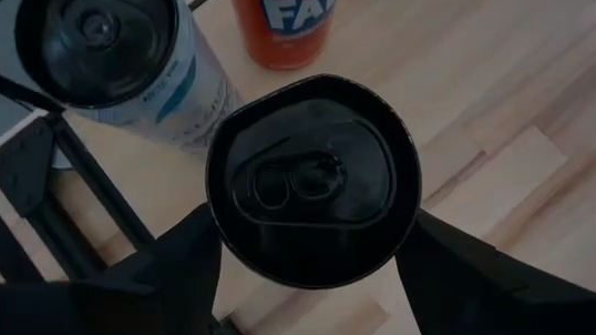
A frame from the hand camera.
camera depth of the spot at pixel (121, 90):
112 mm
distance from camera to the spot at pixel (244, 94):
269 mm
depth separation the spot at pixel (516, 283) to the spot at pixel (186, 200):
196 mm
